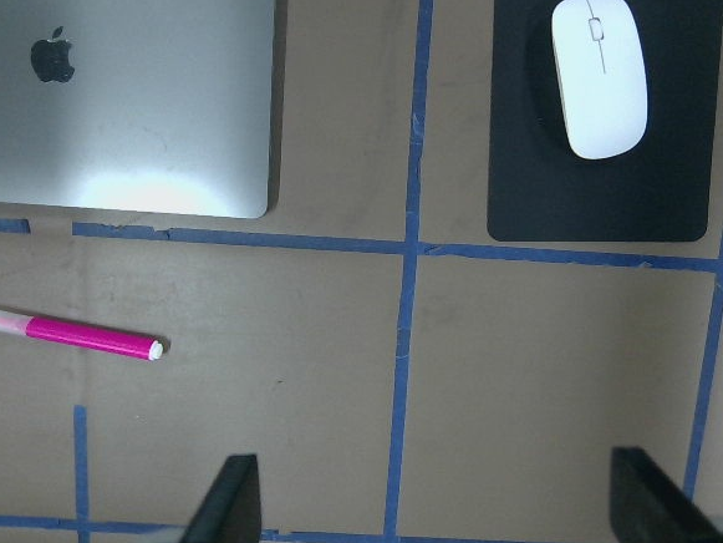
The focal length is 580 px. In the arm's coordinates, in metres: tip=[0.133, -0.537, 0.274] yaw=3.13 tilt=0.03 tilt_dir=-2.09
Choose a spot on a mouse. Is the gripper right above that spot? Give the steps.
Mouse: at (599, 74)
Where the gripper would land: (400, 300)
Gap right in the image ≈ 0.138 m
Gap up in the image ≈ 0.158 m
Image right, in the arm's axes = (cos(yaw), sin(yaw)) = (cos(3.13), sin(3.13)) = (-1.000, 0.012)
Image up, in the arm's axes = (-sin(yaw), cos(yaw)) = (-0.012, -1.000)
Move = gap right * image right + gap up * image up = 0.138 * (-1.000, 0.012) + 0.158 * (-0.012, -1.000) = (-0.140, -0.156) m
New position = tip + move = (0.133, -0.537) + (-0.140, -0.156) = (-0.007, -0.693) m
Length of the move = sqrt((-0.140)^2 + (-0.156)^2) = 0.210 m
Lined up (within 0.02 m)? 0.210 >= 0.02, so no
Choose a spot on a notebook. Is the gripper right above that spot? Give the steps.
Notebook: at (137, 81)
Where the gripper would land: (400, 300)
Gap right in the image ≈ -0.180 m
Gap up in the image ≈ 0.164 m
Image right, in the arm's axes = (cos(yaw), sin(yaw)) = (cos(3.13), sin(3.13)) = (-1.000, 0.012)
Image up, in the arm's axes = (-sin(yaw), cos(yaw)) = (-0.012, -1.000)
Move = gap right * image right + gap up * image up = -0.180 * (-1.000, 0.012) + 0.164 * (-0.012, -1.000) = (0.178, -0.166) m
New position = tip + move = (0.133, -0.537) + (0.178, -0.166) = (0.311, -0.703) m
Length of the move = sqrt(0.178^2 + (-0.166)^2) = 0.243 m
Lined up (within 0.02 m)? 0.243 >= 0.02, so no
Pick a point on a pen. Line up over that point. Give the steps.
Pen: at (80, 330)
Where the gripper would land: (400, 300)
Gap right in the image ≈ -0.238 m
Gap up in the image ≈ -0.014 m
Image right, in the arm's axes = (cos(yaw), sin(yaw)) = (cos(3.13), sin(3.13)) = (-1.000, 0.012)
Image up, in the arm's axes = (-sin(yaw), cos(yaw)) = (-0.012, -1.000)
Move = gap right * image right + gap up * image up = -0.238 * (-1.000, 0.012) + (-0.014) * (-0.012, -1.000) = (0.238, 0.011) m
New position = tip + move = (0.133, -0.537) + (0.238, 0.011) = (0.371, -0.526) m
Length of the move = sqrt(0.238^2 + 0.011^2) = 0.238 m
Lined up before the move (within 0.02 m)? 0.238 >= 0.02, so no
